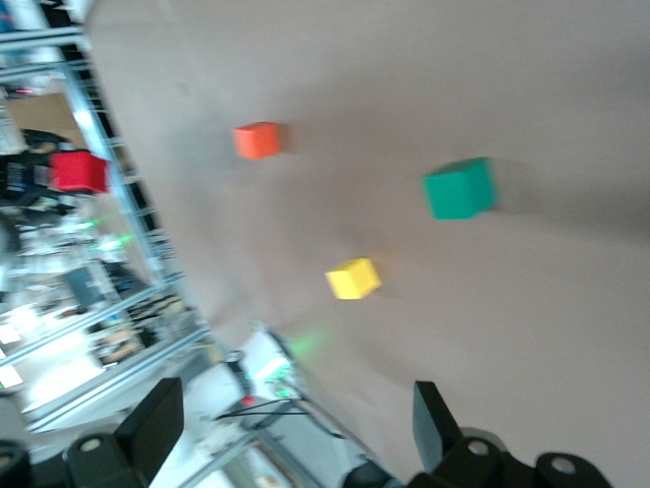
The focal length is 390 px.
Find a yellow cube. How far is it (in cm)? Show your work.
Position in the image: (352, 280)
Opposite edges: (332, 289), (375, 270)
Apparent size = √((375 - 332)² + (289 - 270)²) = 47 px
Real size ≈ 7.5 cm
Depth = focal length × real size / apparent size = 390 × 7.5 / 47 = 62.2 cm
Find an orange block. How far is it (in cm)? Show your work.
Position in the image: (256, 139)
Opposite edges: (235, 146), (278, 135)
Apparent size = √((278 - 235)² + (146 - 135)²) = 44 px
Real size ≈ 7.7 cm
Depth = focal length × real size / apparent size = 390 × 7.7 / 44 = 68.2 cm
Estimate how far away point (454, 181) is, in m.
0.380
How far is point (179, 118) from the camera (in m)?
0.947
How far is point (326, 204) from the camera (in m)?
0.640
